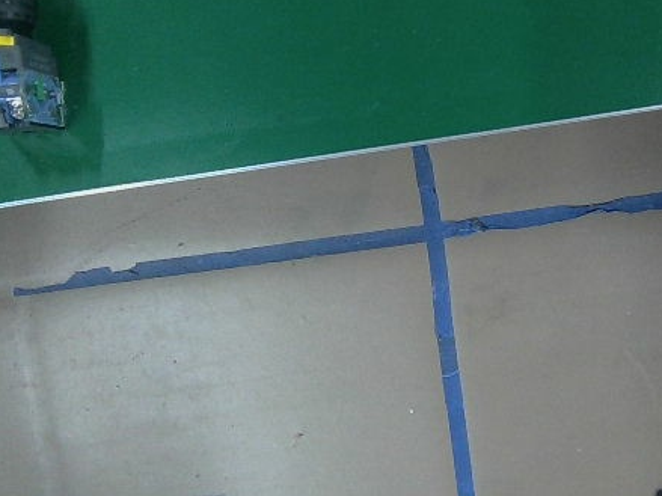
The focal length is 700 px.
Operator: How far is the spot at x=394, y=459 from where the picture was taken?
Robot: 16.4 inches
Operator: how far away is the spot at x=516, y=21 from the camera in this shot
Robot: 12.6 inches
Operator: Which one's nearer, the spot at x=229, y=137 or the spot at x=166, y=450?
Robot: The spot at x=229, y=137
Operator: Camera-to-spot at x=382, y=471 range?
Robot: 16.5 inches
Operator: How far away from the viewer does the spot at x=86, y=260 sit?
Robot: 16.7 inches
